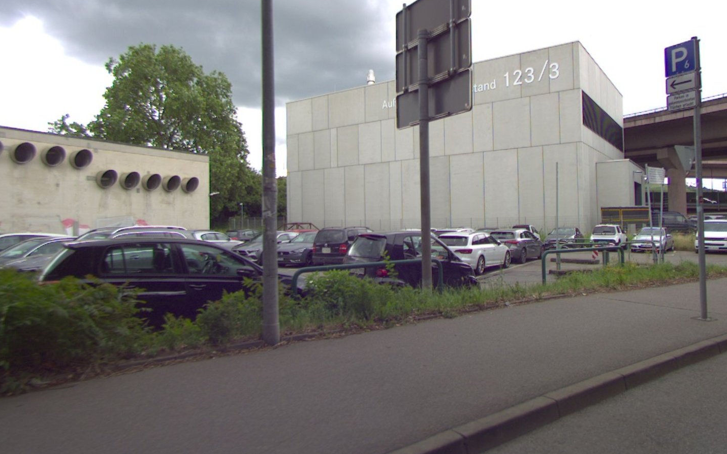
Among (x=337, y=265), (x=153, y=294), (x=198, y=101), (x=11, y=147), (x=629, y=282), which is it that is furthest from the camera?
(x=198, y=101)

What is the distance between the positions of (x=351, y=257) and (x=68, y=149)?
26.3m

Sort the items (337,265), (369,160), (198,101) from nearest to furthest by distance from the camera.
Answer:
1. (337,265)
2. (198,101)
3. (369,160)

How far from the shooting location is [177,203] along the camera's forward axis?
35228mm

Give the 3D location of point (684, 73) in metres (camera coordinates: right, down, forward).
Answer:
(4.44, -2.04, 6.83)

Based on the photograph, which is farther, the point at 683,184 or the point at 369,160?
the point at 683,184

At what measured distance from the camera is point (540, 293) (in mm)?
8417

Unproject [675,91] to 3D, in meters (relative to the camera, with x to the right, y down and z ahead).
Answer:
(4.39, -1.83, 6.94)

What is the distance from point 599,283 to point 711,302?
2.02 m

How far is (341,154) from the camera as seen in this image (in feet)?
185

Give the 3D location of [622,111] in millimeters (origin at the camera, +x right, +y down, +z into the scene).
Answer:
(29791, -12771, 57099)

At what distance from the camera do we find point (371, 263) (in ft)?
26.8

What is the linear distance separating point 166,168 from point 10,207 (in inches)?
382

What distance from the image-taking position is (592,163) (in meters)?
43.6

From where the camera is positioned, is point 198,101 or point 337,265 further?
point 198,101

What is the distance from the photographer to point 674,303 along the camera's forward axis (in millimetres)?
7593

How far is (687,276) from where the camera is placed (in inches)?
427

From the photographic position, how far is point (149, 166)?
33484 mm

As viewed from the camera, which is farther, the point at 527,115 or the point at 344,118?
the point at 344,118

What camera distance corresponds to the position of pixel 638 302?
7.78m

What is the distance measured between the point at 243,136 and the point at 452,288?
164 ft

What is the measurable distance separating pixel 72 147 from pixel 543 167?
35313mm

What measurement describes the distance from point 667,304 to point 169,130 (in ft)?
156
